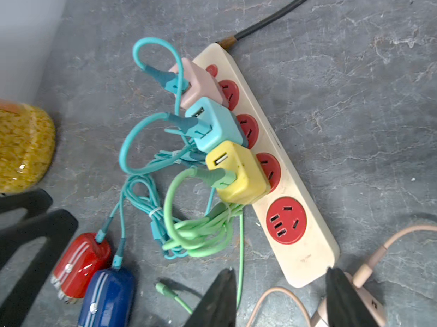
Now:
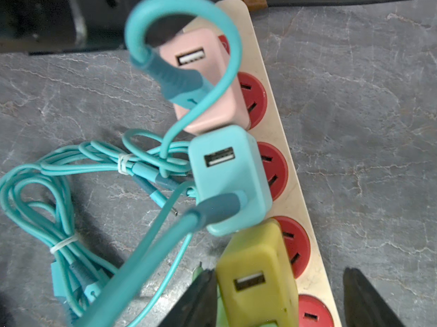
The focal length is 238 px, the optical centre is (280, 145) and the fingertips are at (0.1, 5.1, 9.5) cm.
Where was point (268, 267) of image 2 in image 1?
[228, 149]
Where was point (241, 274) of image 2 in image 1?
[217, 157]
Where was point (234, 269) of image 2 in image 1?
[209, 157]
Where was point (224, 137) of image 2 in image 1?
[198, 103]
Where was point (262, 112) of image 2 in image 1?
[237, 97]
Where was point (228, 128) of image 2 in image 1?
[200, 98]
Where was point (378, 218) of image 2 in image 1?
[337, 142]
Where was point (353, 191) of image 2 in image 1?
[315, 130]
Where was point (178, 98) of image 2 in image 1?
[167, 86]
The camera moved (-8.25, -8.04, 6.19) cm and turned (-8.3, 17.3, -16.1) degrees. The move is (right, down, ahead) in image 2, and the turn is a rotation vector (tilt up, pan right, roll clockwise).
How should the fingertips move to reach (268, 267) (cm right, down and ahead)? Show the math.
Same point in image 1: (228, 149)
Lens distortion: small
Without the rotation = (228, 149) rotated by (8.3, -17.3, 16.1) degrees = (151, 85)
Shift in y = 85 - 267 = -182 px
Pixels from centre = 85 - 145 = -60 px
Depth = (focal length * move down - pixels from centre * move ahead) / shift = (238 * (-8.04) - (-60) * 6.19) / (-182) = (-1913.52 - (-371.4)) / (-182) = -1542.12 / (-182) = 8.5 cm
Right of the camera ~ -0.4 cm
Down from the camera ~ 4.1 cm
From the fingertips = (right, down, depth) - fingertips = (-0.4, 4.1, 8.5) - (0.1, 5.1, 9.5) = (-0.5, -1.0, -1.0) cm
Between the fingers? maybe
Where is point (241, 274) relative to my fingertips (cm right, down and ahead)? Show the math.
Same point in image 1: (217, 157)
Lens distortion: small
Without the rotation = (217, 157) rotated by (8.3, -17.3, 16.1) degrees = (135, 90)
Shift in y = 90 - 274 = -184 px
Pixels from centre = 90 - 145 = -55 px
Depth = (focal length * move down - pixels from centre * move ahead) / shift = (238 * (-8.04) - (-55) * 6.19) / (-184) = (-1913.52 - (-340.45)) / (-184) = -1573.07 / (-184) = 8.5 cm
Right of the camera ~ -1.4 cm
Down from the camera ~ 4.3 cm
From the fingertips = (right, down, depth) - fingertips = (-1.4, 4.3, 8.5) - (0.1, 5.1, 9.5) = (-1.5, -0.8, -1.0) cm
Between the fingers? maybe
